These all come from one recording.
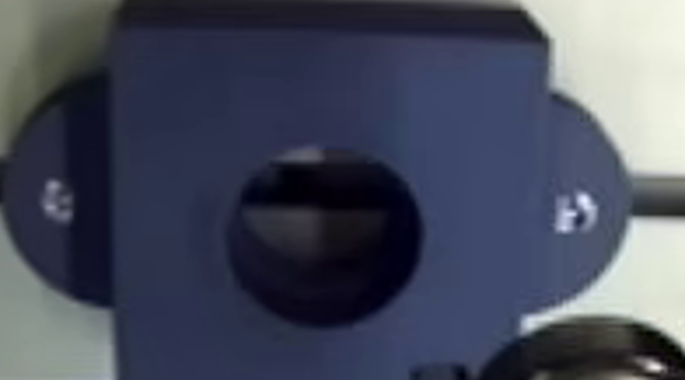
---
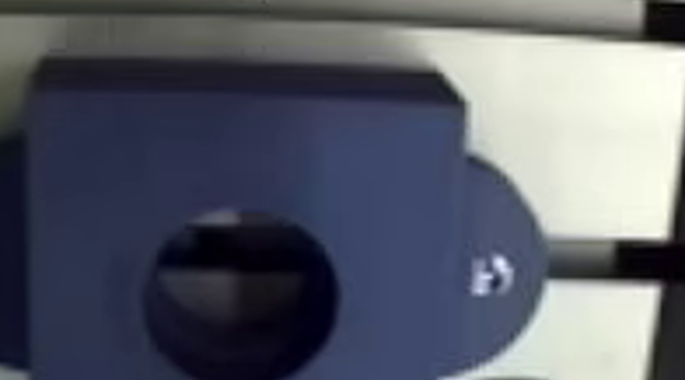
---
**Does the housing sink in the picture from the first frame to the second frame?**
yes

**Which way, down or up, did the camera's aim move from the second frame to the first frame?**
down

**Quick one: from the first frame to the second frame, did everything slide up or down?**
down

